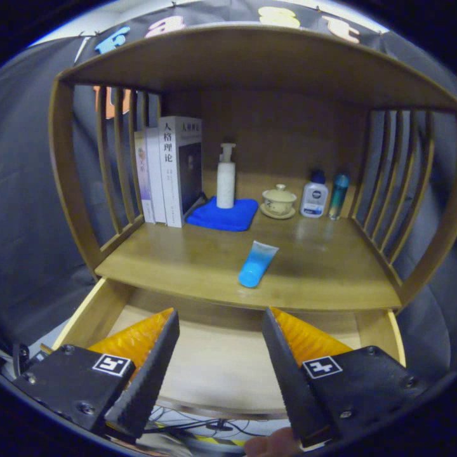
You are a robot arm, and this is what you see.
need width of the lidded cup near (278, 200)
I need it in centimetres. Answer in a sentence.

To grasp the lidded cup near (278, 200), the gripper must open about 7.2 centimetres.

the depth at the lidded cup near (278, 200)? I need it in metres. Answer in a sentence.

The range from the camera to the lidded cup near (278, 200) is 0.440 metres.

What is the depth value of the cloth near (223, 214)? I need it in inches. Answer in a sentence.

The z-distance from the camera to the cloth near (223, 214) is 18.2 inches.

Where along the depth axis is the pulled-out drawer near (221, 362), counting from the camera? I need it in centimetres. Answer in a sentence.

The pulled-out drawer near (221, 362) is at a depth of 27.2 centimetres.

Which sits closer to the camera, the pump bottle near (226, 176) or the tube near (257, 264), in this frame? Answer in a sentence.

Looking at the pump bottle near (226, 176) and the tube near (257, 264), what sits nearer the lens is the tube.

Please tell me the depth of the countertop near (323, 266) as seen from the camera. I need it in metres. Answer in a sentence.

The distance between the lens and the countertop near (323, 266) is 0.316 metres.

